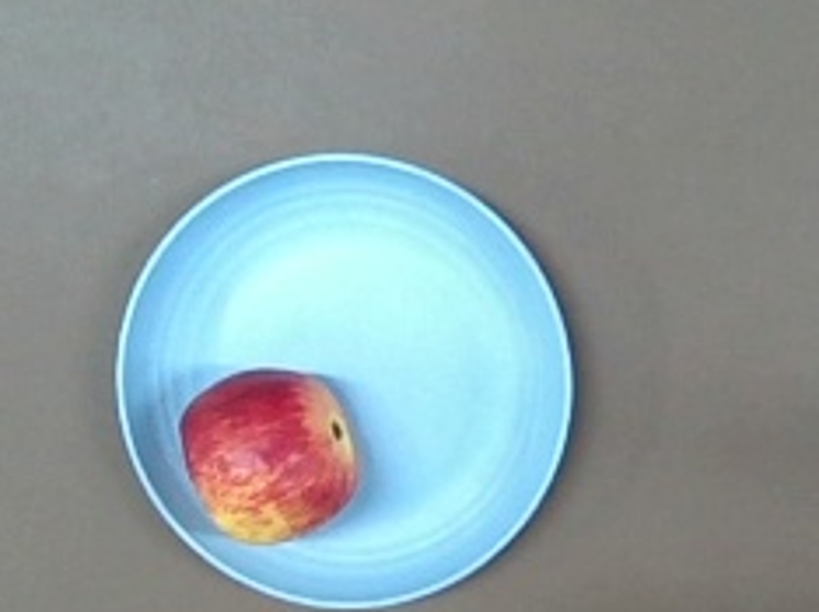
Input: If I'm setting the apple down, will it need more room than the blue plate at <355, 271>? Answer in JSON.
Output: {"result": "no"}
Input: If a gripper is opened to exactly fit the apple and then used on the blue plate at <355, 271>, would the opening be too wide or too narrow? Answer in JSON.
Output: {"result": "too narrow"}
